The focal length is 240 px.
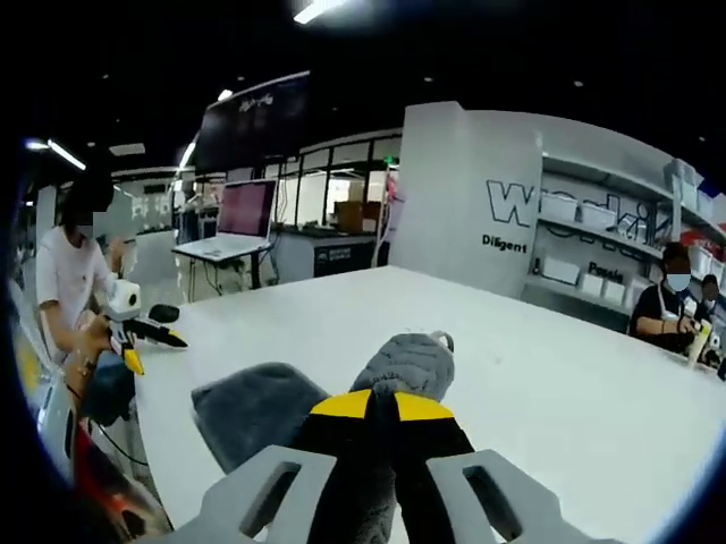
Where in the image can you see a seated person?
(669, 312)

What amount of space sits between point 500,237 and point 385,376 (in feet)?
8.718

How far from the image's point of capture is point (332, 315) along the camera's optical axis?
0.614m

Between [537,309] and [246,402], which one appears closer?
[246,402]

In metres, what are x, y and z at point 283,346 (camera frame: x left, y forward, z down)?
(0.187, 0.447, 0.129)

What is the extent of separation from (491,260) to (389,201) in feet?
4.390

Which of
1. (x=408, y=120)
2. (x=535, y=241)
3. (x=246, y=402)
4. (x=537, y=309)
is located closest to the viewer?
(x=246, y=402)

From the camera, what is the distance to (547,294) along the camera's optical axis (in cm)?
202.0

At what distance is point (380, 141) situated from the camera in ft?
11.365

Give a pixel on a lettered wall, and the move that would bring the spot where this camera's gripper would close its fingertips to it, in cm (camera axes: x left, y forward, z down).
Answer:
(477, 204), offset (-111.5, 228.8, -92.5)

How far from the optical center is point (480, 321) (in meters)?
0.668

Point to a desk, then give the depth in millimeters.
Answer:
(329, 323), 569 millimeters

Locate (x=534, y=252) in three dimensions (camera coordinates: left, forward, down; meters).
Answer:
(-1.643, 2.082, -0.313)

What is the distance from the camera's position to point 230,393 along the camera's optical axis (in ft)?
0.821

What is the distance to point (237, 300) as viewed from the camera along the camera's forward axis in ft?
2.031

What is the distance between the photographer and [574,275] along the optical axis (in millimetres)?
1692

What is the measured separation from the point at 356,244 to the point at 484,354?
2.326 metres

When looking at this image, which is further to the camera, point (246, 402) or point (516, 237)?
point (516, 237)

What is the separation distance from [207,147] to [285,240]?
1787mm

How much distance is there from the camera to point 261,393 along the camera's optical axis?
0.272m

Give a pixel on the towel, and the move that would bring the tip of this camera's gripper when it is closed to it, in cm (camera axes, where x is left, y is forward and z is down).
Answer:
(252, 410), offset (16.5, 11.0, 10.4)
